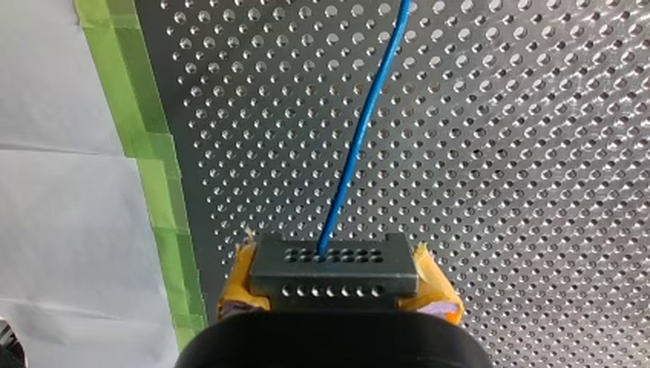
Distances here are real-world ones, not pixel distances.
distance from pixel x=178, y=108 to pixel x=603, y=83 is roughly 34.6 centimeters
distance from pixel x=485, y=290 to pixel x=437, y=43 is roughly 26.1 centimeters
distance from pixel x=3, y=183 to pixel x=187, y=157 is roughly 21.3 centimeters
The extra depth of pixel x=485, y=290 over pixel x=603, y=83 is 12.4 centimeters.
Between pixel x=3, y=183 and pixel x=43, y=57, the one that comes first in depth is pixel x=43, y=57.
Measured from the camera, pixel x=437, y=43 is 35.3 centimeters away.
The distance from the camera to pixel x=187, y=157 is 43.2 centimeters.
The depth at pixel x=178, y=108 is 40.6 centimeters.
